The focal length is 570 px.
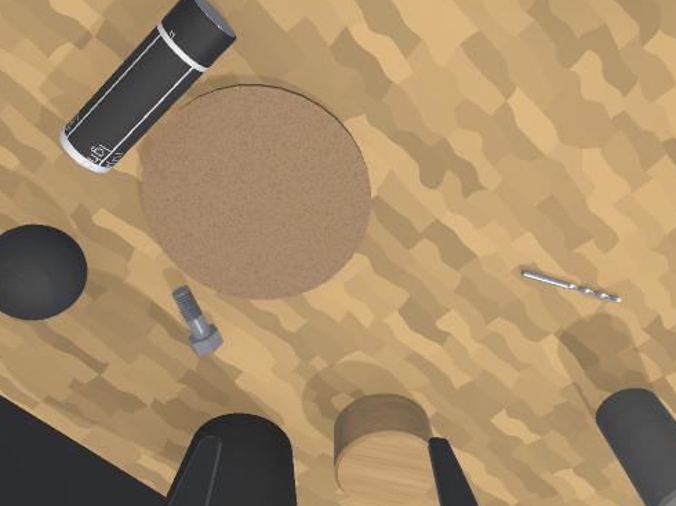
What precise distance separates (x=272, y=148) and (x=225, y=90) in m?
0.027

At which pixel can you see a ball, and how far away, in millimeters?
[33, 272], 204 millimeters

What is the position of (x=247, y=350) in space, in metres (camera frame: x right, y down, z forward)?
(-0.042, 0.045, 0.263)

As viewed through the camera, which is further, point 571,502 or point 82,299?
point 571,502

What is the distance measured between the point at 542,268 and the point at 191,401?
0.176 meters

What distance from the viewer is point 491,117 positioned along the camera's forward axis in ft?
0.710

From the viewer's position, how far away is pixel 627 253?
244 mm

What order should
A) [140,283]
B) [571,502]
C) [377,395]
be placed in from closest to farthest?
1. [140,283]
2. [377,395]
3. [571,502]

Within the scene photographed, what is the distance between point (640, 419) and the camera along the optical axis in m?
0.259

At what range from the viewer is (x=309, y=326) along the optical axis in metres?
0.257

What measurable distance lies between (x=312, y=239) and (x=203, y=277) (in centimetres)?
5.0

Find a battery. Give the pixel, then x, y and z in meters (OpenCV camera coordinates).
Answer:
[148,83], at (-0.063, -0.056, 0.187)

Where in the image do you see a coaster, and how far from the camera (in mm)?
(257, 192), 223 mm

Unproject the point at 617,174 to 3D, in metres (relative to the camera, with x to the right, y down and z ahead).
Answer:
(0.112, -0.032, 0.228)

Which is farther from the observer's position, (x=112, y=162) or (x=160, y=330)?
(x=160, y=330)

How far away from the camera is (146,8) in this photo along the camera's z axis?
0.196 meters

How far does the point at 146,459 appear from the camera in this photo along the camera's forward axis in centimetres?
29.2

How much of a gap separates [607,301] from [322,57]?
165mm

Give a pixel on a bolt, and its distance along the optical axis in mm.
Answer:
(200, 327), 245 mm

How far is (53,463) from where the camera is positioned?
3.819 ft

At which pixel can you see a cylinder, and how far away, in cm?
(382, 451), 25.5 cm

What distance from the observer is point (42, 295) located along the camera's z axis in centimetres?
20.7
